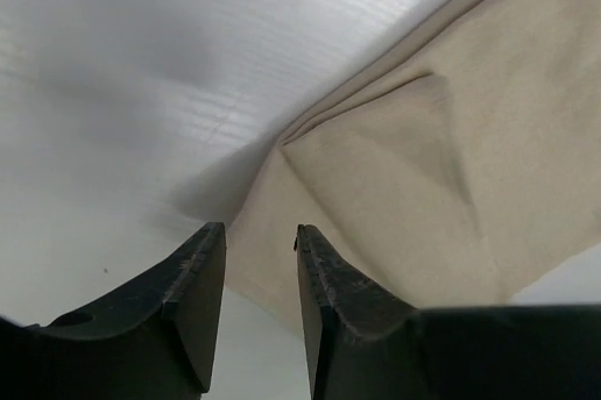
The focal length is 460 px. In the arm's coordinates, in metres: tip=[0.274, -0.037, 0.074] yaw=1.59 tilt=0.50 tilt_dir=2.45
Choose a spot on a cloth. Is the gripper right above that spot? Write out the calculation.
Cloth: at (467, 163)
Where the gripper would land: (214, 150)
Error right in the image ≈ 0.142 m
Error up in the image ≈ -0.030 m
Image right, in the arm's axes = (cos(yaw), sin(yaw)) = (cos(1.59), sin(1.59)) = (-0.019, 1.000)
Image up, in the arm's axes = (-sin(yaw), cos(yaw)) = (-1.000, -0.019)
Move = error right × image right + error up × image up = 0.142 × (-0.019, 1.000) + (-0.030) × (-1.000, -0.019) = (0.027, 0.143) m
Target = tip + move = (0.274, -0.037) + (0.027, 0.143) = (0.301, 0.106) m
Length of the move = √(0.027² + 0.143²) = 0.146 m
Lined up (within 0.02 m)? 0.146 ≥ 0.02, so no
